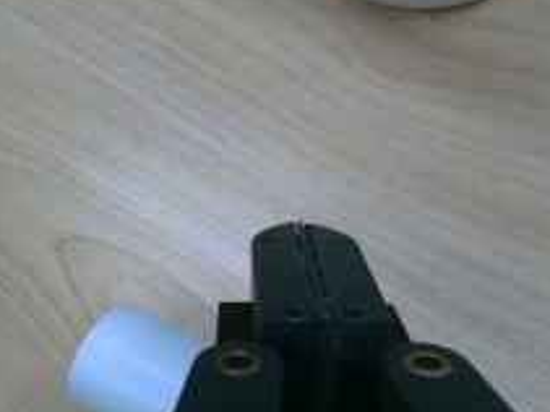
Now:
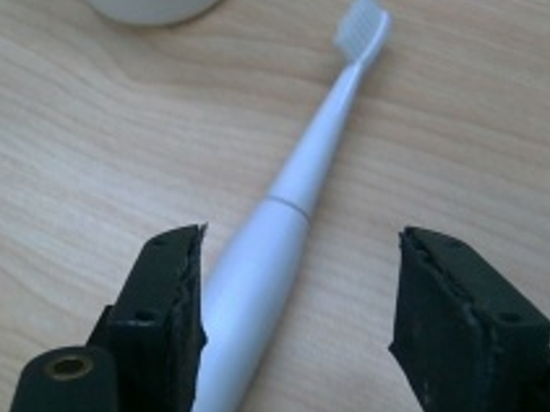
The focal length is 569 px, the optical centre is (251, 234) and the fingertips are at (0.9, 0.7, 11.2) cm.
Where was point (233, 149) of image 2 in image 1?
[522, 183]
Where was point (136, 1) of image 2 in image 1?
out of view
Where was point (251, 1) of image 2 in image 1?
out of view
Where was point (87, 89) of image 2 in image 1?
[319, 79]
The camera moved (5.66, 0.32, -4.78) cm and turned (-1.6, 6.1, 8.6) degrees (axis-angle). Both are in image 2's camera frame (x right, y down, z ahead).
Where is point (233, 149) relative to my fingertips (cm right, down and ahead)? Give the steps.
Same point in image 1: (522, 183)
Lens distortion: small
With the camera's turn undone = (522, 183) rotated by (1.6, -6.1, -8.6) degrees = (441, 135)
Disparity in x = 441 - 233 = 208 px
Pixels from centre = 441 - 251 = 190 px
Depth = (focal length · move right - pixels from centre · move ahead) / disparity = (569 · 5.66 - 190 · (-4.78)) / 208 = (3220.54 - (-908.2)) / 208 = 4128.74 / 208 = 19.8 cm
Right of the camera = (x - centre x) · depth / focal length = (233 - 251) · 19.8 / 569 = -0.6 cm
Down from the camera = (y - centre y) · depth / focal length = (149 - 234) · 19.8 / 569 = -3.0 cm
Offset = (right, down, depth) - fingertips = (-0.6, -3.0, 19.8) - (0.9, 0.7, 11.2) = (-1.5, -3.7, 8.6) cm
Between the fingers? no
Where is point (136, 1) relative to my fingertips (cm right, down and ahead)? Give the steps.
Same point in image 1: out of view, so can't triangulate
Depth by eye ≈ 20.7 cm
Right of the camera = (x - centre x) · depth / focal length = (136 - 251) · 20.7 / 569 = -4.2 cm
Down from the camera = (y - centre y) · depth / focal length = (1 - 234) · 20.7 / 569 = -8.5 cm
Offset = (right, down, depth) - fingertips = (-4.2, -8.5, 20.7) - (0.9, 0.7, 11.2) = (-5.1, -9.2, 9.5) cm
Between the fingers? no
